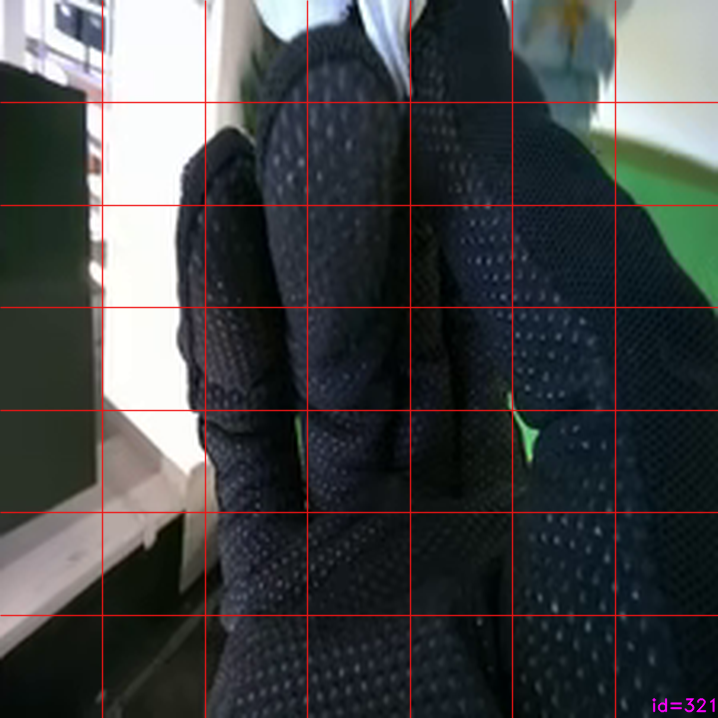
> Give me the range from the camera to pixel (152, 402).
Roughly 11 feet.
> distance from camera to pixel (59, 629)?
The camera is 8 feet from pixel (59, 629).
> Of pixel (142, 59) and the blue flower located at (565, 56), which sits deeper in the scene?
Pixel (142, 59) lies farther out.
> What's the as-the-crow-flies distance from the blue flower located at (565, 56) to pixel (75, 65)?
About 16 feet.
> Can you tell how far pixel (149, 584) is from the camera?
10 feet from the camera.
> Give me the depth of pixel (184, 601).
11 feet, roughly.
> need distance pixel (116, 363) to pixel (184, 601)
Somewhere around 5 feet.
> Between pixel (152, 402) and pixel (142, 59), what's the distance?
Estimated: 5 feet.
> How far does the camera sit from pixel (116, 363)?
11 feet or so.
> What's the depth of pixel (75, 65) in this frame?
I'd say 12 feet.
